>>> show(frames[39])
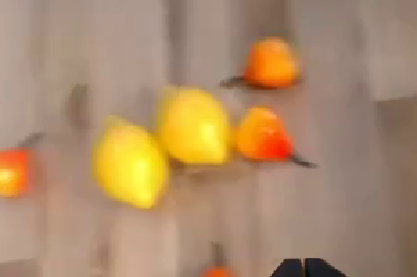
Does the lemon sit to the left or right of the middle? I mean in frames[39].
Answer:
left
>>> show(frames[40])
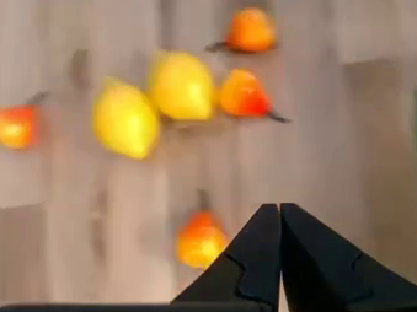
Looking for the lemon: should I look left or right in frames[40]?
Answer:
left
